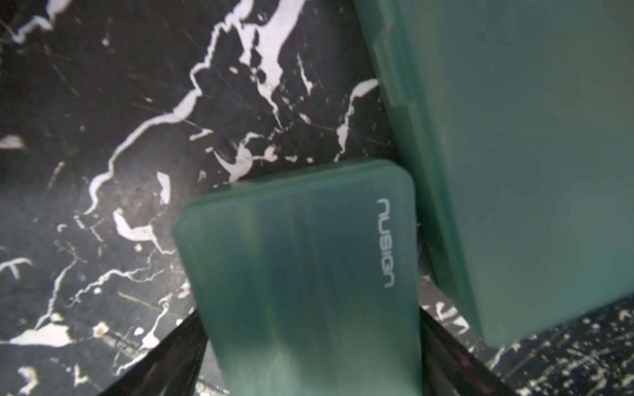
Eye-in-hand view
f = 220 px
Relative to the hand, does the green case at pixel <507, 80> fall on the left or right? right
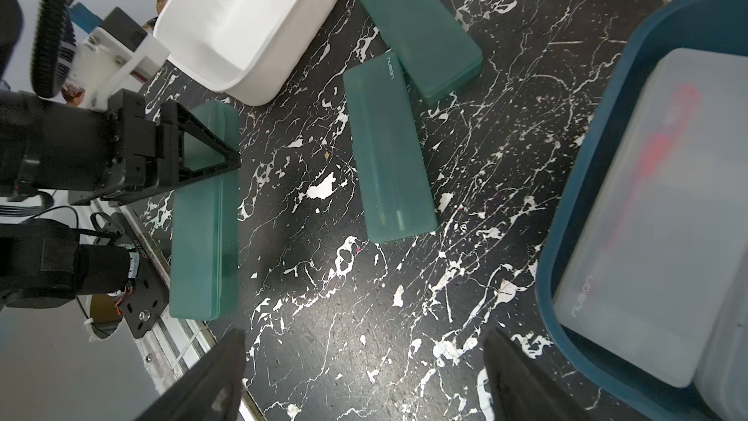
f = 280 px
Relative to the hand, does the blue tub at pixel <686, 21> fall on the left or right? right
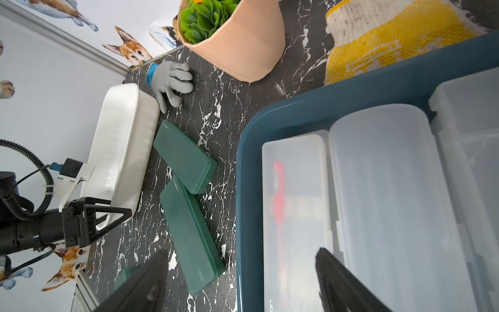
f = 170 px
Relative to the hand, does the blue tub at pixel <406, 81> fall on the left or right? right
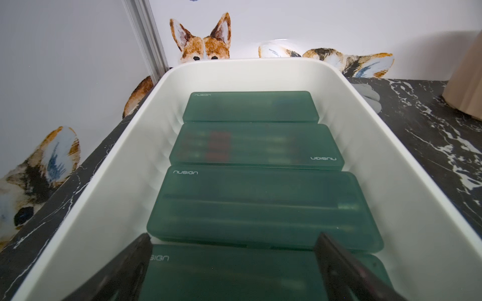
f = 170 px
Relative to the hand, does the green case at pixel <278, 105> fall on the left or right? right
